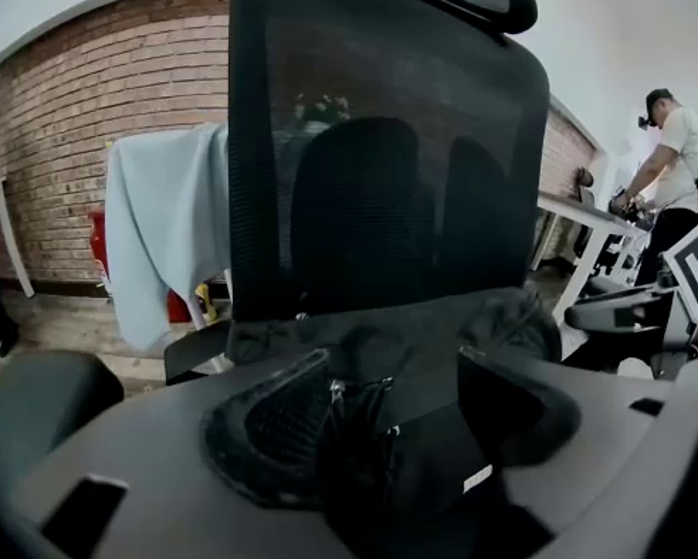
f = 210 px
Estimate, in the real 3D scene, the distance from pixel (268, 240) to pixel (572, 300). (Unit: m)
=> 1.022 m
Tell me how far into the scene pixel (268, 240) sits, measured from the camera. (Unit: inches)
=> 8.3 in
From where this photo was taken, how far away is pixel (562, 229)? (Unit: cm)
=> 134.7 cm
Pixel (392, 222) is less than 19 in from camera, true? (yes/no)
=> yes
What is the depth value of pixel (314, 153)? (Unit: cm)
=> 19.2 cm
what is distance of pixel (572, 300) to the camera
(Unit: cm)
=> 57.5 cm
